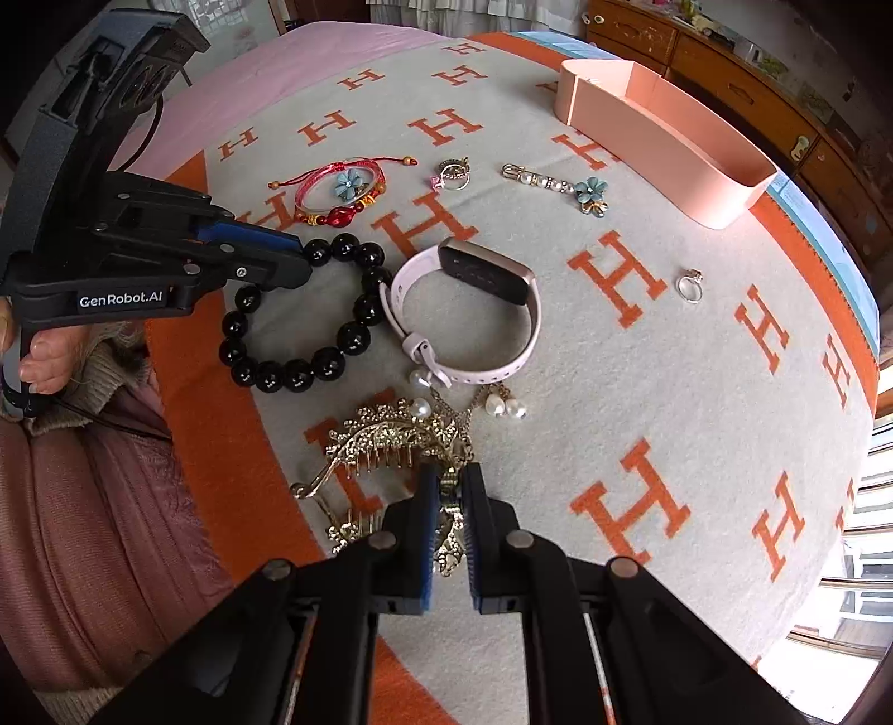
Which way must the pink tray at (696, 159) move to reach the pink watch, left or right? Answer: Left
Given a 80 mm finger opening, is the pink watch too wide? True or false? Answer: False
